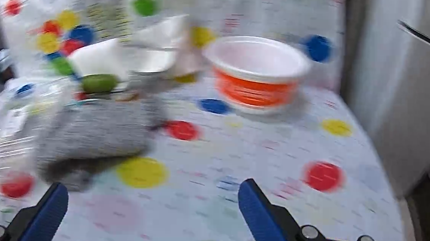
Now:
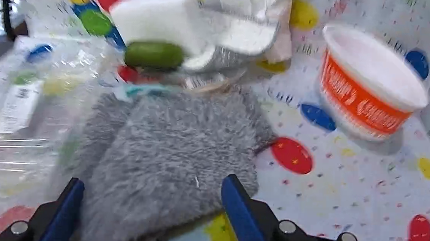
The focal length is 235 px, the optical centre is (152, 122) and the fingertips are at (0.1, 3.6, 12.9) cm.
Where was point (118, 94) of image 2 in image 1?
[72, 107]
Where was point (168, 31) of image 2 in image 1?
[105, 66]
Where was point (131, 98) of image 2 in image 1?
[77, 107]
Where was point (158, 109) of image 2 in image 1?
[90, 110]
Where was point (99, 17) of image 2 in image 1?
[62, 62]
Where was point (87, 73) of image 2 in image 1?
[57, 99]
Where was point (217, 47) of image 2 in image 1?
[133, 72]
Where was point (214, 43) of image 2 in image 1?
[132, 70]
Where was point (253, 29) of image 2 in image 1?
[161, 56]
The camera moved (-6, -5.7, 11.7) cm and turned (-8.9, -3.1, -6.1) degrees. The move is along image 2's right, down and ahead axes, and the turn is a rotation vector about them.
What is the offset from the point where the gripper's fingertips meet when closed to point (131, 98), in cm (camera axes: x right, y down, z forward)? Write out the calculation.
In image 1: (77, 107)
Lens distortion: too large to triangulate
Depth by eye ≈ 17.3 cm
Right of the camera = (x - centre x) × depth / focal length = (131 - 152) × 17.3 / 235 = -1.5 cm
Down from the camera = (y - centre y) × depth / focal length = (98 - 122) × 17.3 / 235 = -1.8 cm
Offset = (right, down, depth) - fingertips = (-1.5, -1.8, 17.3) - (0.1, 3.6, 12.9) = (-1.6, -5.4, 4.4) cm
Would closing now pinch that exact spot? no
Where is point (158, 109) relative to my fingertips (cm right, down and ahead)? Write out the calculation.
In image 1: (90, 110)
Lens distortion: small
Without the rotation = (90, 110) rotated by (8.9, 3.1, 6.1) degrees = (106, 67)
Shift in x = 106 - 158 = -52 px
Pixels from centre = 106 - 152 = -46 px
Depth = (focal length × move right - pixels from centre × move ahead) / shift = (235 × (-6) - (-46) × 11.7) / (-52) = (-1410 - (-538.2)) / (-52) = -871.8 / (-52) = 16.8 cm
Right of the camera = (x - centre x) × depth / focal length = (158 - 152) × 16.8 / 235 = 0.4 cm
Down from the camera = (y - centre y) × depth / focal length = (109 - 122) × 16.8 / 235 = -0.9 cm
Offset = (right, down, depth) - fingertips = (0.4, -0.9, 16.8) - (0.1, 3.6, 12.9) = (0.3, -4.5, 3.9) cm
Would closing now pinch that exact spot? no
